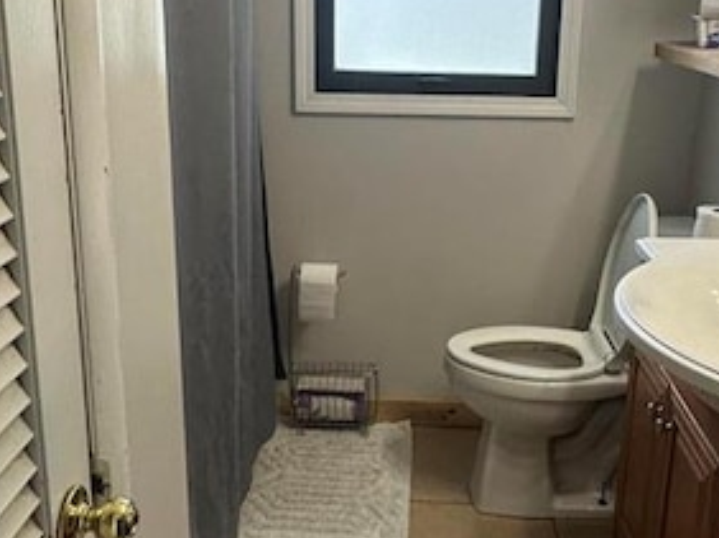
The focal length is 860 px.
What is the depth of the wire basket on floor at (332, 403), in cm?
281.5
